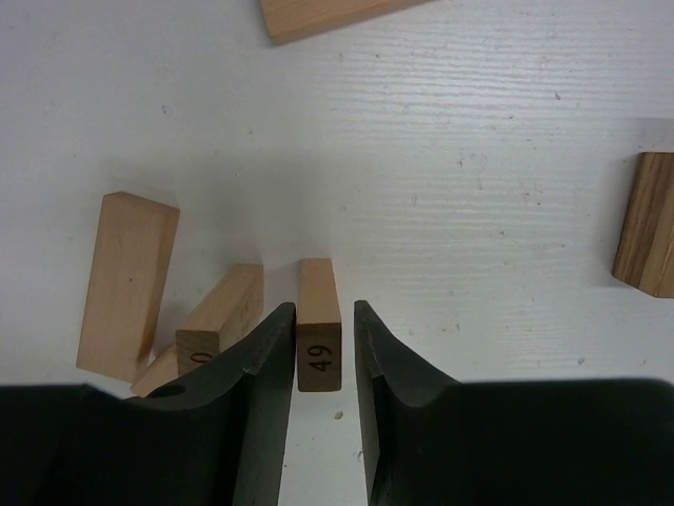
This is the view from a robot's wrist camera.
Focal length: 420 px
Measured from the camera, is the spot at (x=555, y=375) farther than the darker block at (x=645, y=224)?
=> Yes
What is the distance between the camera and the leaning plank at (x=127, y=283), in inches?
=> 7.5 inches
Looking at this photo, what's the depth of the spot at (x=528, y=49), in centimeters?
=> 17.6 centimeters
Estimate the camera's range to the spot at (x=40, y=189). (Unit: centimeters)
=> 19.4 centimeters
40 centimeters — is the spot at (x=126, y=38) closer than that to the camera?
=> Yes
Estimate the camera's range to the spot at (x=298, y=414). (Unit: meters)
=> 0.223 meters
